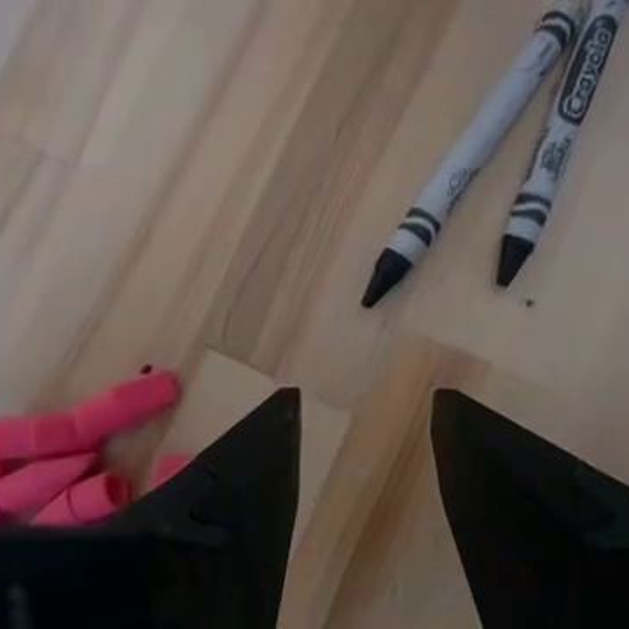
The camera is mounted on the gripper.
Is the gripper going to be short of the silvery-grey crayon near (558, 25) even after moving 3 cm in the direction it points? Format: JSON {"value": true}
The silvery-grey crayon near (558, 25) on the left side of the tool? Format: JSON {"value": false}
